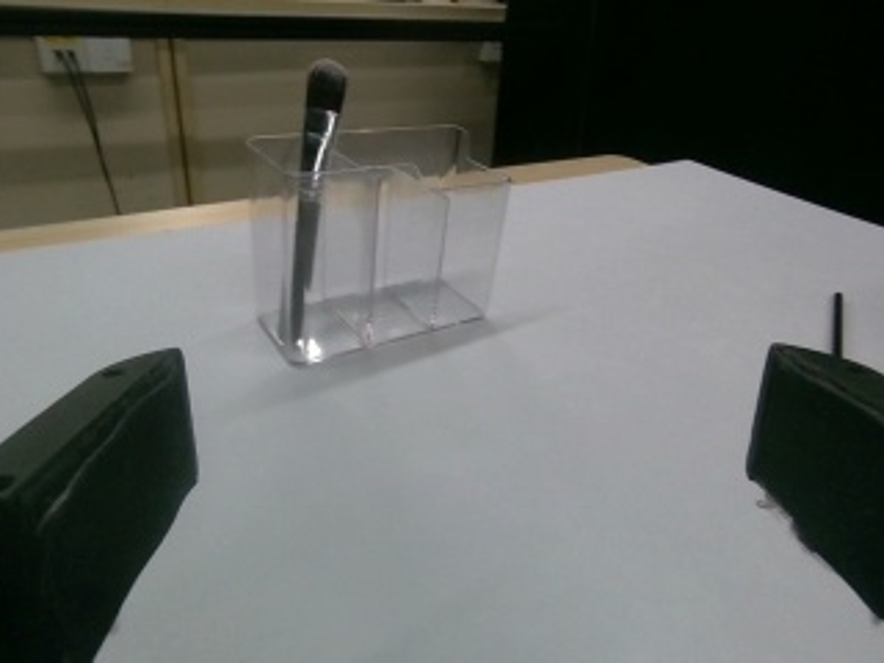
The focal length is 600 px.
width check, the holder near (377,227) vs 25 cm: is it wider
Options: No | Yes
No
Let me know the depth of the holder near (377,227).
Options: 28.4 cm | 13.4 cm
28.4 cm
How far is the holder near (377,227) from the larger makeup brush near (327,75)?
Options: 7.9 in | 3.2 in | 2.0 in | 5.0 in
3.2 in
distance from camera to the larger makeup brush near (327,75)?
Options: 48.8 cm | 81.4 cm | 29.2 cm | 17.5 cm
29.2 cm
